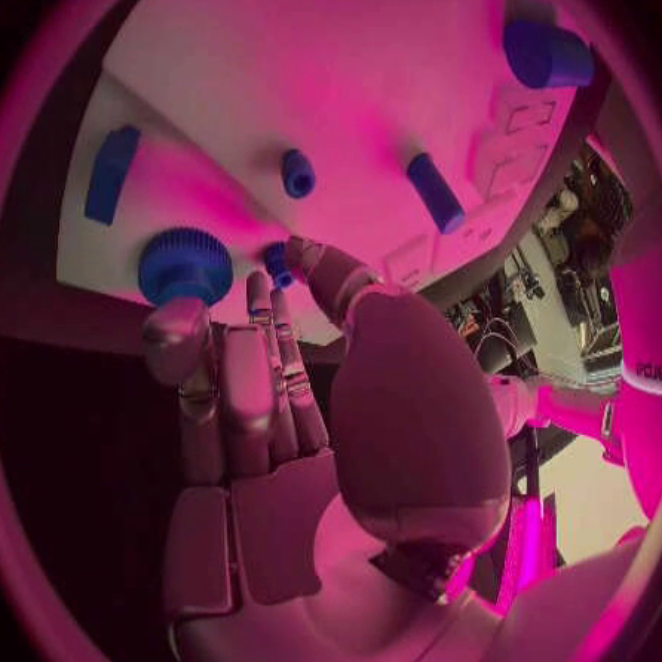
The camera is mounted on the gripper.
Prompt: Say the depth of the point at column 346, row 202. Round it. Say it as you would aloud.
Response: eleven centimetres

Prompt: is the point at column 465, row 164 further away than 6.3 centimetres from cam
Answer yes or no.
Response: yes

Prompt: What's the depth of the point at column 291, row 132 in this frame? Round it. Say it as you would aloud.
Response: seven centimetres

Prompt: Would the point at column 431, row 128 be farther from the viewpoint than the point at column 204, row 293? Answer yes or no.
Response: no

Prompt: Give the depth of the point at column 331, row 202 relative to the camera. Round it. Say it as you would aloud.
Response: eleven centimetres

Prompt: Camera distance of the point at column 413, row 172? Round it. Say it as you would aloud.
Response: nine centimetres

